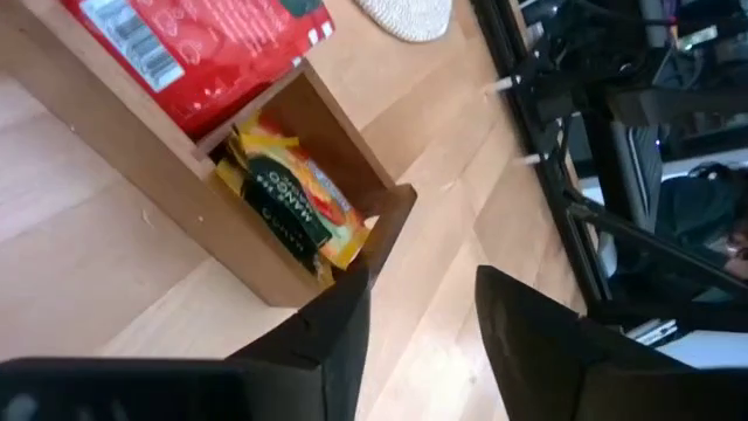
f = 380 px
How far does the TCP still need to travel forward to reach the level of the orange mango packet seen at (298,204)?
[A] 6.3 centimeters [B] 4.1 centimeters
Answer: B
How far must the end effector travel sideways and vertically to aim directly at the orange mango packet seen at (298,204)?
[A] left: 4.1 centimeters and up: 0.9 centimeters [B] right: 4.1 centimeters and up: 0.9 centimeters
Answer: A
